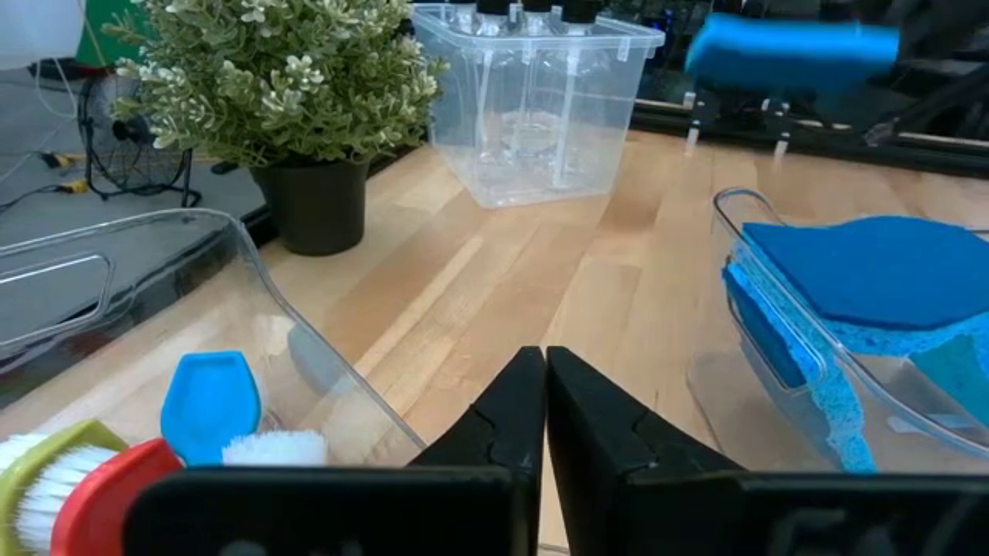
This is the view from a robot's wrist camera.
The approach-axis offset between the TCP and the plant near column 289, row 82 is 8 inches.
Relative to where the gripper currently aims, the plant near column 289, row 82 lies 5 inches left and 3 inches up.
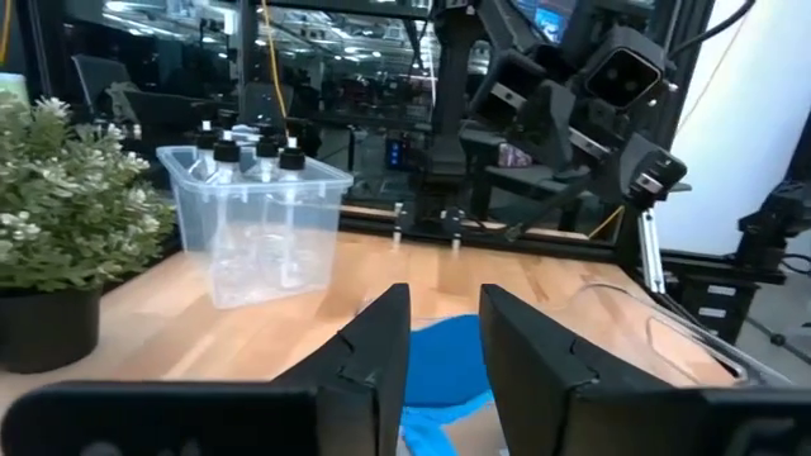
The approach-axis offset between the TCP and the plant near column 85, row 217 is 8 inches.
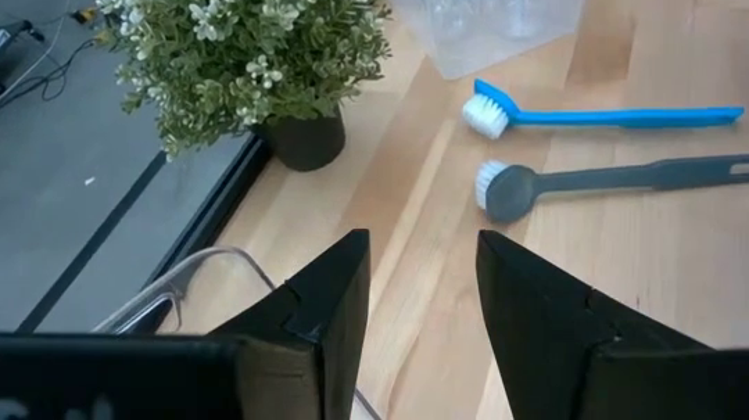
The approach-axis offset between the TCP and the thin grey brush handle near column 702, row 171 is 7 inches.
